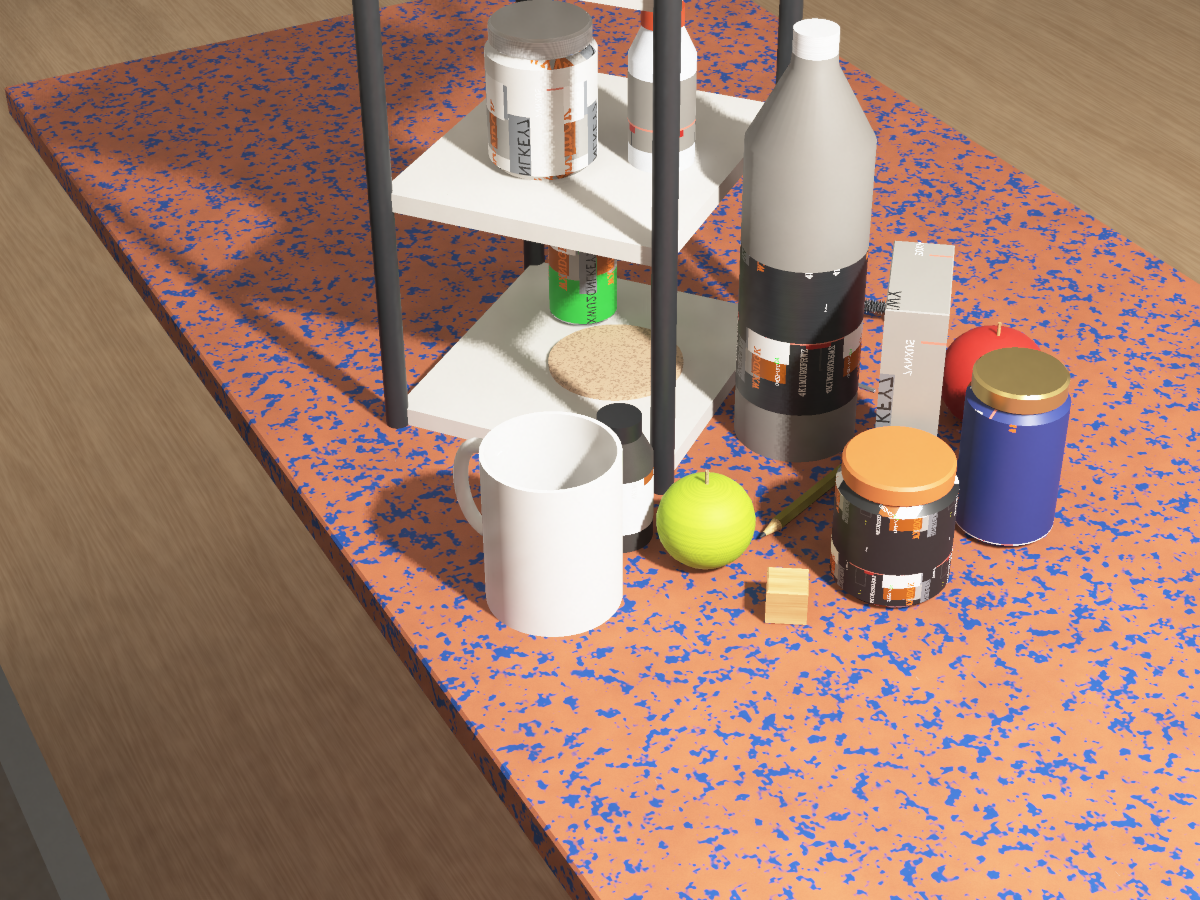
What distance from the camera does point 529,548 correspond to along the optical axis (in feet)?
4.132

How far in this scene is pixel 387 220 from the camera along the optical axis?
139.6 cm

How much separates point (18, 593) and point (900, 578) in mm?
1399

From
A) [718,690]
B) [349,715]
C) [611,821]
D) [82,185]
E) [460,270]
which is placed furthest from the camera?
[349,715]

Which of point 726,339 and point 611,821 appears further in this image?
point 726,339

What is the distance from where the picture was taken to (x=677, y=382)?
4.973 feet

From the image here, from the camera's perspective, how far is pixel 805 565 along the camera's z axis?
4.449 ft

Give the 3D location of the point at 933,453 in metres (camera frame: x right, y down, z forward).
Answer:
(0.212, 0.002, 1.293)

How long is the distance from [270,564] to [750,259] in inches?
46.69

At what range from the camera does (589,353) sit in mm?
1542

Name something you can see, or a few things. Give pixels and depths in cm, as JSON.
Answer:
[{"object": "mug", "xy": [548, 532], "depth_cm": 125.0}, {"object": "jar", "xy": [541, 89], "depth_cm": 135.9}]

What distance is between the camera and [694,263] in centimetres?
169.0

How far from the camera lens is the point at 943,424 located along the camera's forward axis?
1.492m

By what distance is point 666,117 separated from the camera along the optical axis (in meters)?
1.258

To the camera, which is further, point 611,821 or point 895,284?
point 895,284

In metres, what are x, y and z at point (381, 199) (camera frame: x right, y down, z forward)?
(-0.148, -0.170, 1.386)

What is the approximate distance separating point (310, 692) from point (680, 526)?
1016mm

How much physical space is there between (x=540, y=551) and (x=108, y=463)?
1471mm
